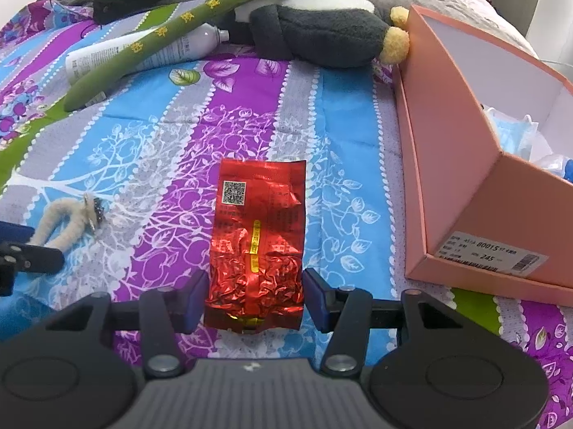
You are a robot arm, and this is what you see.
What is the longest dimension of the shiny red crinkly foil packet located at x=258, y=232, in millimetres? I make the shiny red crinkly foil packet located at x=258, y=232 about 89mm.
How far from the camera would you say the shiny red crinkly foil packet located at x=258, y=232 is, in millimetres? It's about 156mm away.
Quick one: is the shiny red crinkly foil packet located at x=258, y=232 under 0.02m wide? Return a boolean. false
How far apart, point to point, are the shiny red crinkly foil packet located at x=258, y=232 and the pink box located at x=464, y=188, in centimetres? That's roughly 11.6cm.
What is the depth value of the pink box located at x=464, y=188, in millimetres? Looks like 135mm.
